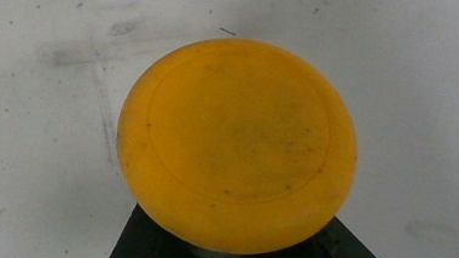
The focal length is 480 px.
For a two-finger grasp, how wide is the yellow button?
37 millimeters
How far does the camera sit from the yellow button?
72 millimeters
